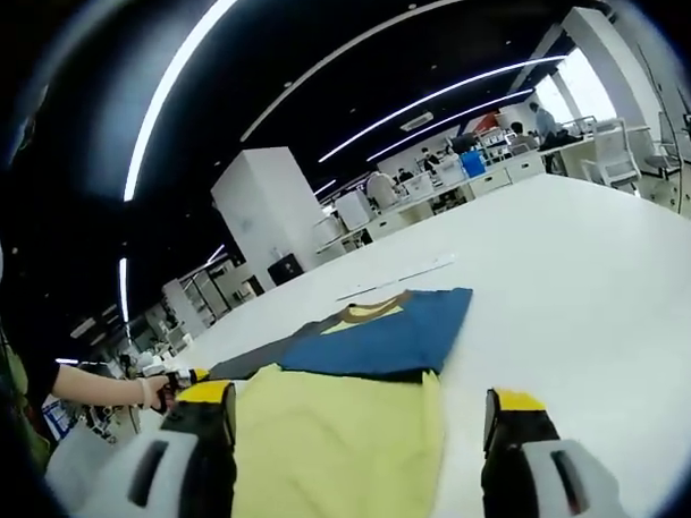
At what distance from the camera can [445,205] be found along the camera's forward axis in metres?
4.292

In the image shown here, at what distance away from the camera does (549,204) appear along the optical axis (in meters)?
0.388

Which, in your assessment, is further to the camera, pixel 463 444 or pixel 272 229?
pixel 272 229

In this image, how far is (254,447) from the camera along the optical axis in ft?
0.634

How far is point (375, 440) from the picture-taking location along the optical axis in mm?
148

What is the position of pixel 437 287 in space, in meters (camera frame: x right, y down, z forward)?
(0.146, 0.044, 0.359)

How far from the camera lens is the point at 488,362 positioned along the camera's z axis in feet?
0.541

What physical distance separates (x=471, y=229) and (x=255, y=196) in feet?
9.305

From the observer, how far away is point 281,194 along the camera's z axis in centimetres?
301.2

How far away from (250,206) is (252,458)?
3.127 meters

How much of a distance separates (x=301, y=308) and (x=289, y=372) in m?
0.358

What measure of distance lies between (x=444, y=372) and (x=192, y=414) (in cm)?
19.9

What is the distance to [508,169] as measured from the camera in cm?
167.1

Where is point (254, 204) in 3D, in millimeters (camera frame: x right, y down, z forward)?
(-1179, -719, 2897)

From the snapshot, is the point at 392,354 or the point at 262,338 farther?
the point at 262,338

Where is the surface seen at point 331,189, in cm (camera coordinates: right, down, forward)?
(-32.6, -162.2, 542.8)

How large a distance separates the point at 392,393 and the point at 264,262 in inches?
123.10

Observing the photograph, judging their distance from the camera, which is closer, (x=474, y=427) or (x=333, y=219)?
(x=474, y=427)

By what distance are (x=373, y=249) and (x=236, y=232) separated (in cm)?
281.5

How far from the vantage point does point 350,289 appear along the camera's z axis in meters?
0.601

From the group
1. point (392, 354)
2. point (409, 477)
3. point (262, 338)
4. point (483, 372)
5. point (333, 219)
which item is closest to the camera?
point (409, 477)

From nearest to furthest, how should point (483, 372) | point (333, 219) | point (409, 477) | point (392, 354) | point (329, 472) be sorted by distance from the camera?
1. point (409, 477)
2. point (329, 472)
3. point (483, 372)
4. point (392, 354)
5. point (333, 219)

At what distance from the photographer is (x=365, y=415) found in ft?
0.594
